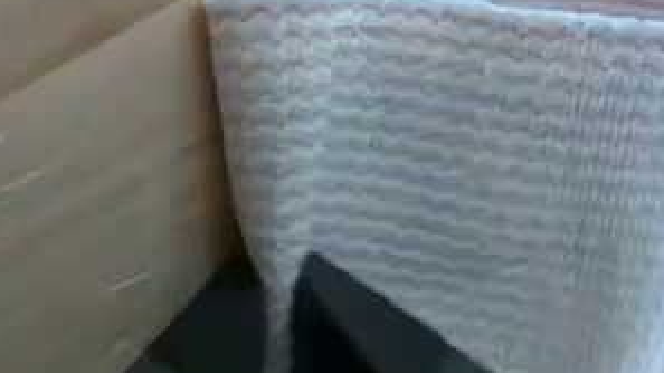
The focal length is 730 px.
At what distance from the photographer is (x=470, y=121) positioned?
11.6cm

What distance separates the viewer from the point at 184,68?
0.294 ft

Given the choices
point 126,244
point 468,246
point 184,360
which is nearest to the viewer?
point 184,360

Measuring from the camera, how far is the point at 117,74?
0.082 m

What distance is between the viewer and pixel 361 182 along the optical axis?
0.111 meters

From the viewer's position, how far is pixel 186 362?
6.8cm

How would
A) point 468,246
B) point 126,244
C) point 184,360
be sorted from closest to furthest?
point 184,360
point 126,244
point 468,246

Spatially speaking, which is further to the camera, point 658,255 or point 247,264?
point 658,255

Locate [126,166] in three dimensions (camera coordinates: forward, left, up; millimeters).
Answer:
(87, 25, 2)

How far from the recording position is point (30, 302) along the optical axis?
0.081 metres

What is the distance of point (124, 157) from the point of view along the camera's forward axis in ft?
0.282

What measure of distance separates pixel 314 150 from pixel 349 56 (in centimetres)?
1.4

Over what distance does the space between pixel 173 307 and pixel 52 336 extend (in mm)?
19

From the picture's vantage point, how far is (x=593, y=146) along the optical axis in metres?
0.124

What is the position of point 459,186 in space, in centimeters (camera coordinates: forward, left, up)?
(11.8, -1.9, 0.0)

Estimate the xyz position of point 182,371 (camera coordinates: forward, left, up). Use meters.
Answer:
(0.067, 0.014, -0.017)

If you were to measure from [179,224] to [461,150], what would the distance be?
0.151ft

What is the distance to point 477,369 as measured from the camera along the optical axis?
7.2cm

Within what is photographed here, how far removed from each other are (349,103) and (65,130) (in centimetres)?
4.3

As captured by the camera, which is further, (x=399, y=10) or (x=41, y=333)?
(x=399, y=10)

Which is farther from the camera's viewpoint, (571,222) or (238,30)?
(571,222)

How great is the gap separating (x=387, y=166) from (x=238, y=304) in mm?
38
